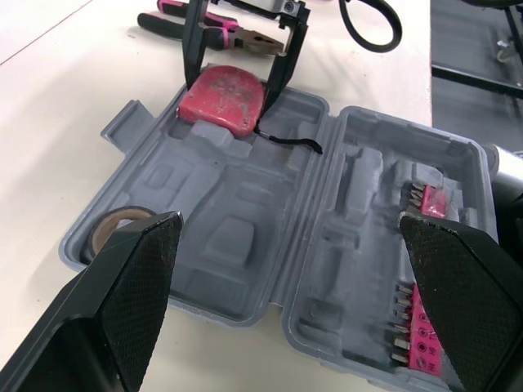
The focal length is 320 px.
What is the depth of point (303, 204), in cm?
21.6
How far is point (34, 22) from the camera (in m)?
0.341
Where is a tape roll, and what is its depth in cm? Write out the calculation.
Pixel: (117, 218)
Opposite edges: (88, 242), (140, 207)
Apparent span = √((140 - 88)² + (242 - 207)²) = 63 px
Physical span ≈ 3.6 cm
Depth = focal length · physical span / apparent span = 320 · 3.6 / 63 = 18.3 cm
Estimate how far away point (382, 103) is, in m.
0.312
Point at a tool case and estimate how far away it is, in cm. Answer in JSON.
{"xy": [291, 226], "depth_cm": 20.6}
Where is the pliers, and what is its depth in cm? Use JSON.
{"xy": [225, 34], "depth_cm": 32.4}
